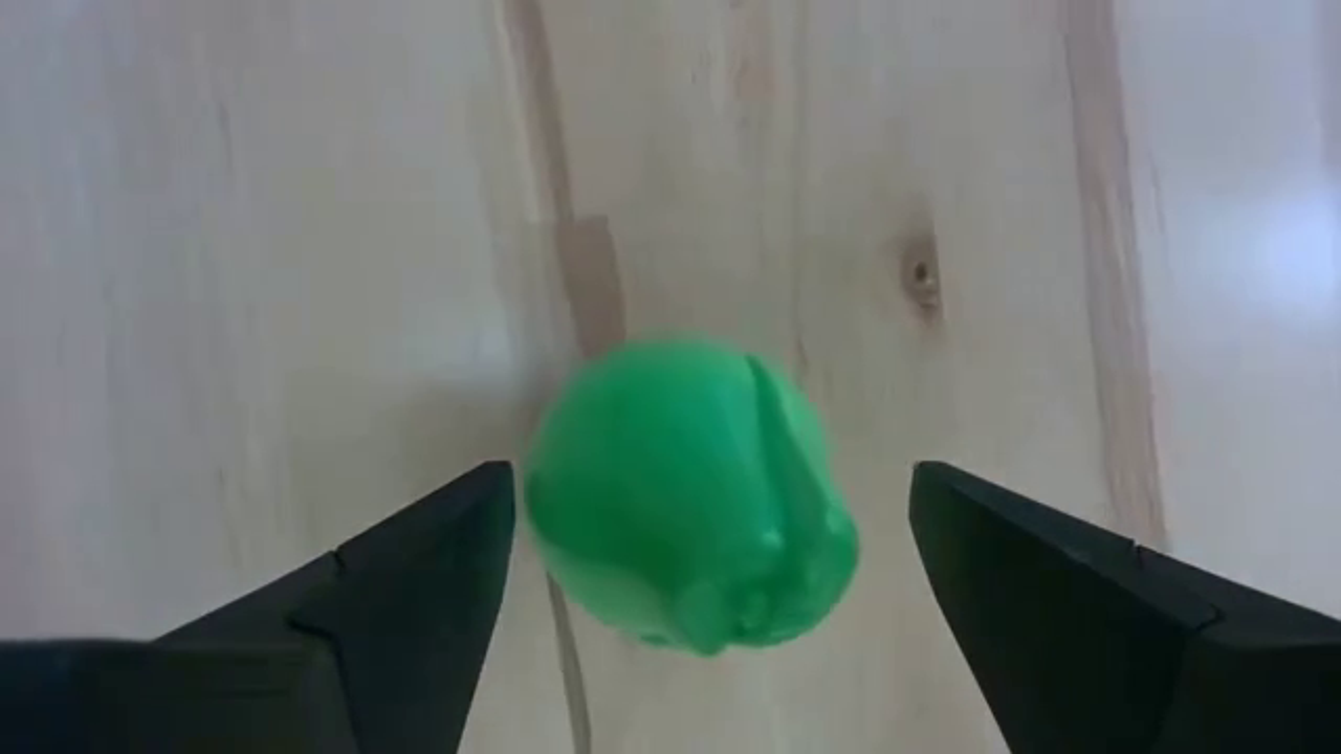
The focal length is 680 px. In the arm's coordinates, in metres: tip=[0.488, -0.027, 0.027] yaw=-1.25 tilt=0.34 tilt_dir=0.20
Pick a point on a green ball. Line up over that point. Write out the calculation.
Green ball: at (692, 522)
Where the gripper would land: (734, 495)
Offset right in the picture ≈ -0.009 m
Offset up in the picture ≈ -0.001 m
Picture right, in the arm's axes = (cos(yaw), sin(yaw)) = (cos(-1.25), sin(-1.25)) = (0.315, -0.949)
Picture up, in the arm's axes = (-sin(yaw), cos(yaw)) = (0.949, 0.315)
Move = offset right · picture right + offset up · picture up = -0.009 · (0.315, -0.949) + (-0.001) · (0.949, 0.315) = (-0.004, 0.008) m
Target = tip + move = (0.488, -0.027) + (-0.004, 0.008) = (0.484, -0.019) m
Distance to move = √((-0.004)² + 0.008²) = 0.009 m
Already lined up (within 0.02 m)? 0.009 < 0.02, so yes
